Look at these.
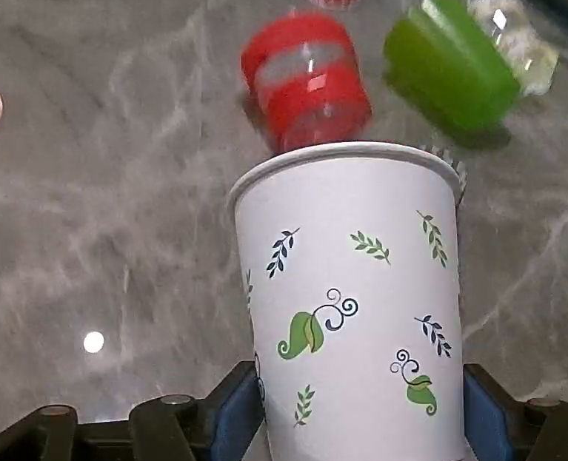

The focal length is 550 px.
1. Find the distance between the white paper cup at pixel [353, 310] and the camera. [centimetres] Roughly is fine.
12
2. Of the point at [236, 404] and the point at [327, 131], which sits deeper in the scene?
point at [327, 131]
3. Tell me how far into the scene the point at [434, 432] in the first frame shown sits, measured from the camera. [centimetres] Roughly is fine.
12
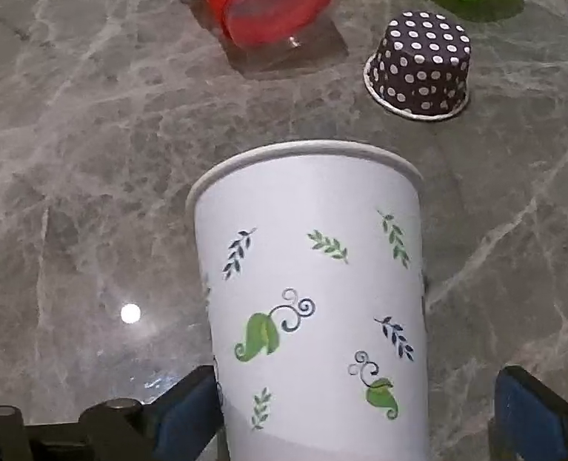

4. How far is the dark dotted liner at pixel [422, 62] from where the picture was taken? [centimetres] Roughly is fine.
21
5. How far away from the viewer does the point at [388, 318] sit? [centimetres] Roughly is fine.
13
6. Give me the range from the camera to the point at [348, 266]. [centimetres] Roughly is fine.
13
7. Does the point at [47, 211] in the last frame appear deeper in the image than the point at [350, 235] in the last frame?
Yes
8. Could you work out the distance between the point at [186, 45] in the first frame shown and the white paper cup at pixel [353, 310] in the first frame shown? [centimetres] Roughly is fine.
31
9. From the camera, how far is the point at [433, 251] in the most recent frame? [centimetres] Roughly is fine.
20
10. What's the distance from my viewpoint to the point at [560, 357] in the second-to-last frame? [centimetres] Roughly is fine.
27
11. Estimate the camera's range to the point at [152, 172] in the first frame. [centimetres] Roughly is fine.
31
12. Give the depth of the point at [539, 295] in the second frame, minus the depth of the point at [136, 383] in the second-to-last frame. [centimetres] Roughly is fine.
-4
